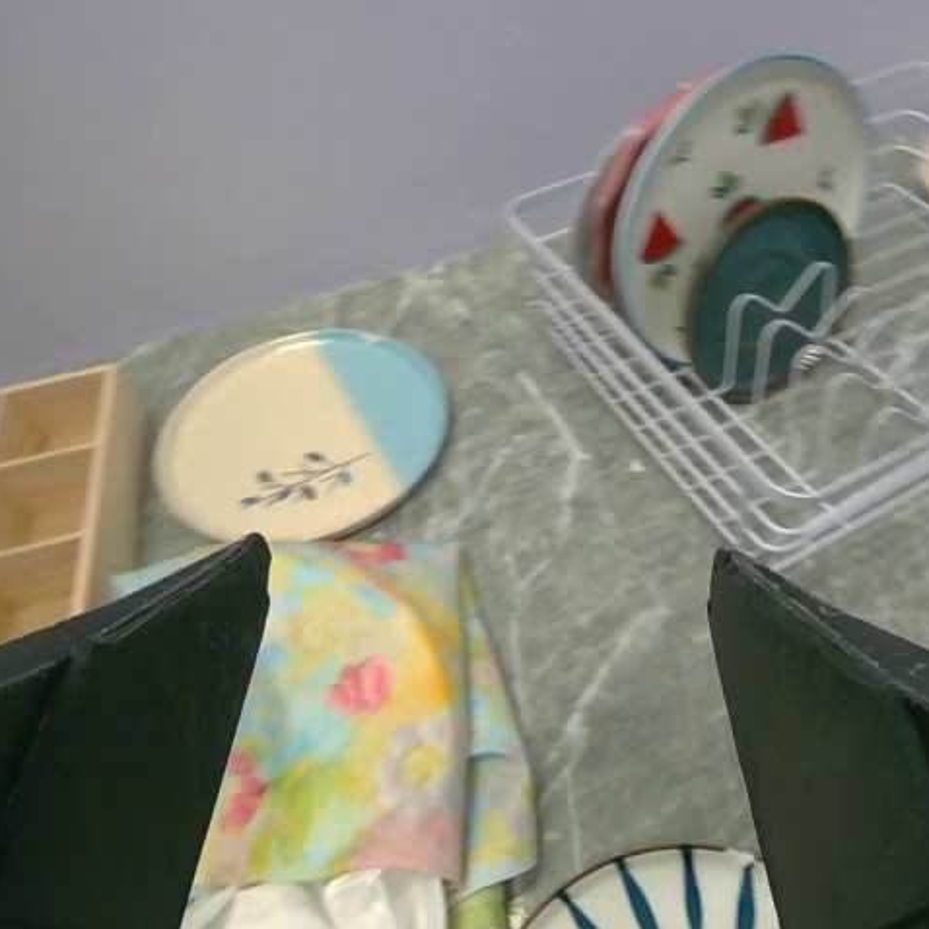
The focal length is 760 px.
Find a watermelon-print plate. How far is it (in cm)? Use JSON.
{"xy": [778, 127], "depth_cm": 48.4}
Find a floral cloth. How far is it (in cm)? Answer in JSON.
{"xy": [376, 749], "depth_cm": 36.6}
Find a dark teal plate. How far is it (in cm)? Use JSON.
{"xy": [764, 251], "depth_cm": 49.7}
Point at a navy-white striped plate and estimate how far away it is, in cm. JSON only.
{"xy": [683, 889], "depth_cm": 34.8}
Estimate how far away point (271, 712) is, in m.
0.382
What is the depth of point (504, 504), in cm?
50.9
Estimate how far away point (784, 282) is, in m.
0.509
